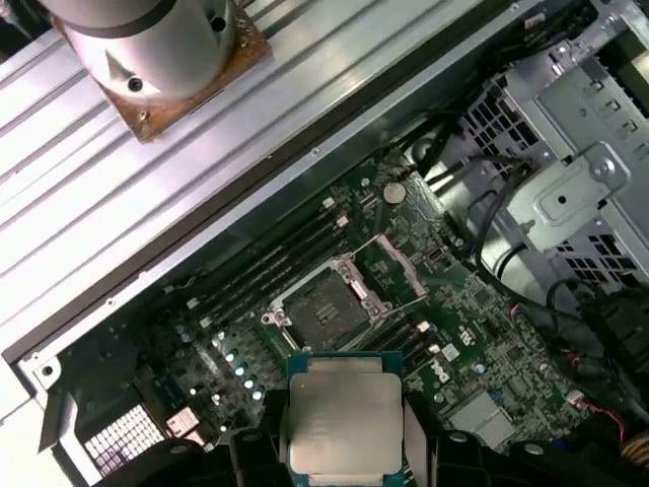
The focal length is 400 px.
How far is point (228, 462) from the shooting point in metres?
0.104

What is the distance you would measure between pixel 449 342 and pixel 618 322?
0.418 feet

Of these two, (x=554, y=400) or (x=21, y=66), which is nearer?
(x=554, y=400)

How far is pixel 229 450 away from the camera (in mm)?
107

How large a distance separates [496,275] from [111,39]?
37.8 cm

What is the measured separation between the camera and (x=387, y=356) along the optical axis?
16.3 cm

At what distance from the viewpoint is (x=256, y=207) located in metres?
0.220

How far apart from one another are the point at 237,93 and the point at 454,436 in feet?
1.214

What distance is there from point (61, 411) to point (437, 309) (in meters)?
0.289

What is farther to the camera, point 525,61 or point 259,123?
point 259,123

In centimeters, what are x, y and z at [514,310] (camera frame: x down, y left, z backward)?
(5.5, -16.6, -34.5)

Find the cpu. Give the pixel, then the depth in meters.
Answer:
(344, 414), 0.150 meters

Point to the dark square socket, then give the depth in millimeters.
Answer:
(325, 309), 361 millimeters

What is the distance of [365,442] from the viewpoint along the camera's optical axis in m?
0.149

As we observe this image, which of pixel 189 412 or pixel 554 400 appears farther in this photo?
pixel 554 400

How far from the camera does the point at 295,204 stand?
0.354 metres

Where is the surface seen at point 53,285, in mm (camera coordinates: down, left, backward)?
(37, 263, -389)

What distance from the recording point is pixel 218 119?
0.394 meters

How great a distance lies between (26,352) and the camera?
8.47 inches
